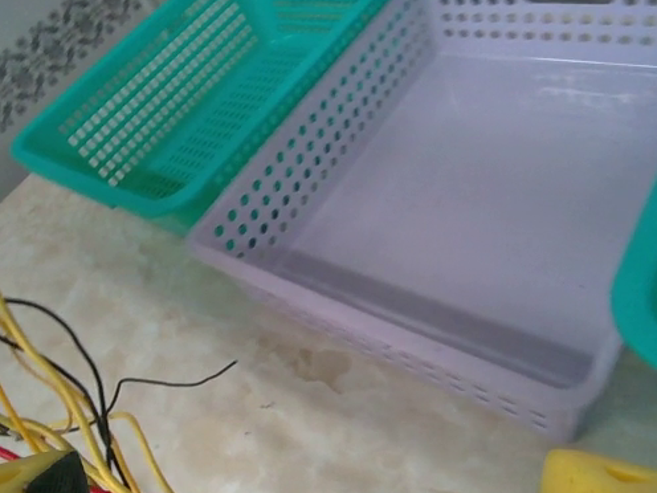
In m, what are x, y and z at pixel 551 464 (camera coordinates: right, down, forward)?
(0.039, 0.038, 0.090)

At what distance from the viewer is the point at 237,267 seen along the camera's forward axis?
12.24 inches

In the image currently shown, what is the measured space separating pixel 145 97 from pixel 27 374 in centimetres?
29.8

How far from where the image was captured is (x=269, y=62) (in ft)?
2.004

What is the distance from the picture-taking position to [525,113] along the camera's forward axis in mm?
428

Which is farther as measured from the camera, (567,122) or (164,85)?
(164,85)

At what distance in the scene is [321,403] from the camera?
327 mm

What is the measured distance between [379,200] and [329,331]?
12.3 cm

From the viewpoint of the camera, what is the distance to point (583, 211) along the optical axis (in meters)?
0.353

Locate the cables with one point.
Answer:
[45, 420]

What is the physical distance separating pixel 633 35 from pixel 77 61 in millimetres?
681

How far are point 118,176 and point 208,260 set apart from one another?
0.892 feet

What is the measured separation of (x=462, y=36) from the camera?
490mm

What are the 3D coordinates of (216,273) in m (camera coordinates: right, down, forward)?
(-0.093, 0.023, 0.431)

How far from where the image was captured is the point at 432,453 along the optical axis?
286 millimetres

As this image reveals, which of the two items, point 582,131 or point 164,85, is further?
point 164,85

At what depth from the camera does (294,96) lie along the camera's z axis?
0.381 meters

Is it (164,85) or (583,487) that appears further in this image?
(164,85)
